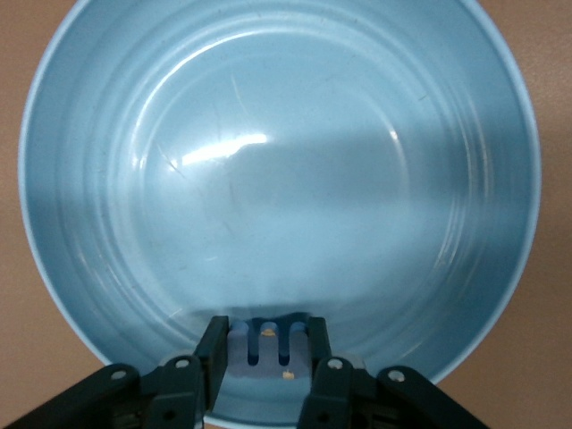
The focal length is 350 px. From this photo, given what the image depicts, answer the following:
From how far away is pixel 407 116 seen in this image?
143mm

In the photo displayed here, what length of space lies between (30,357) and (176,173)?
13.0cm

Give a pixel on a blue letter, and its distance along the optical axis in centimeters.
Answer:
[266,341], 14.9 centimeters

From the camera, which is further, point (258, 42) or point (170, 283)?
point (170, 283)

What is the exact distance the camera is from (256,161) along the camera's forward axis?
5.96 inches

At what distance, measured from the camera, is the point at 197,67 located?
5.71 inches

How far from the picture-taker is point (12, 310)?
17.7 cm

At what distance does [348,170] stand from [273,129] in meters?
0.04

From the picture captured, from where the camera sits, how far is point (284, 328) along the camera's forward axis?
0.536 ft

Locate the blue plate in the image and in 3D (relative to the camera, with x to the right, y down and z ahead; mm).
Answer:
[287,116], at (-1, -43, 147)

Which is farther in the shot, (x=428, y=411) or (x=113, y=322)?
(x=113, y=322)

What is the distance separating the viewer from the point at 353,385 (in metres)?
0.11

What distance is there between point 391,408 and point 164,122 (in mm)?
138

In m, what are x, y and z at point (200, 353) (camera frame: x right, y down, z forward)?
(-0.032, 0.050, 0.127)

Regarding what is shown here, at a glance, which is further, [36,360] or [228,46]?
[36,360]

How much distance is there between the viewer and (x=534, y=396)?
16.8 cm

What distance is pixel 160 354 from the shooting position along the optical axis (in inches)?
6.30

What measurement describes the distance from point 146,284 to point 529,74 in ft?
0.62

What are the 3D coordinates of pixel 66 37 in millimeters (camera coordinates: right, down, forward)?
(-81, -66, 125)
